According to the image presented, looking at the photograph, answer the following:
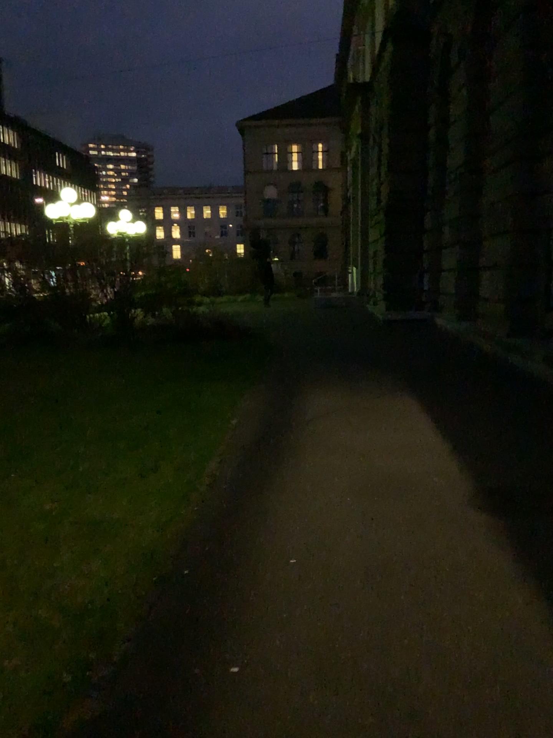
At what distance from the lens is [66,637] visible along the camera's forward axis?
246 cm

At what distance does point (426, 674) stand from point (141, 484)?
244 cm

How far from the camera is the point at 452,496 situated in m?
3.81

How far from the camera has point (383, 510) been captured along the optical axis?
11.9ft

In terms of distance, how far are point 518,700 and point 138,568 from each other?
1.79 m

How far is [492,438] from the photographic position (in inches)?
193

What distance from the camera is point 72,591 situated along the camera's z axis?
280cm

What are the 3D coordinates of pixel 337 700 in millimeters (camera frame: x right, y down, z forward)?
(211, 1163, 2094)

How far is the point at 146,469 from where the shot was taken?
443 centimetres

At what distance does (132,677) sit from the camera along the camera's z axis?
7.34 ft

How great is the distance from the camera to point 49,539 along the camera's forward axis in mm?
3309

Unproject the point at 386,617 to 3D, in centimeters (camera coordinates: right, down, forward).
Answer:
(46, 107, 255)

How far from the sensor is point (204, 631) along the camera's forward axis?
8.22ft

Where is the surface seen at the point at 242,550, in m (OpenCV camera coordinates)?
(-0.18, 0.99, 3.21)

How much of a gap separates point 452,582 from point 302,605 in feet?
2.33

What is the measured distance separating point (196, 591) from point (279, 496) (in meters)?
1.20
